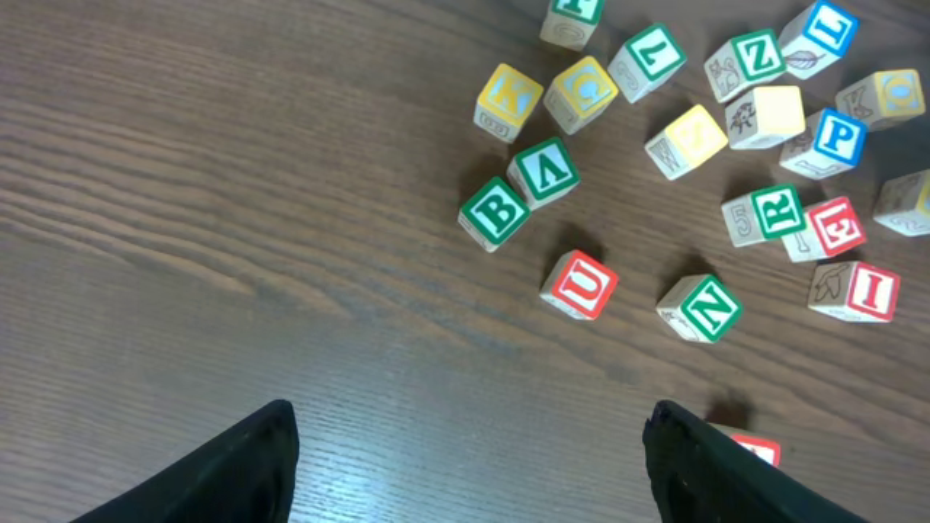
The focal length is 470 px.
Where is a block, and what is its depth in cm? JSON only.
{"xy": [579, 285], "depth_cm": 26.7}
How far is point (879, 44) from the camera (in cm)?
33.1
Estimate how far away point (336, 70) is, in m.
0.302
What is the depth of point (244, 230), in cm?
28.7
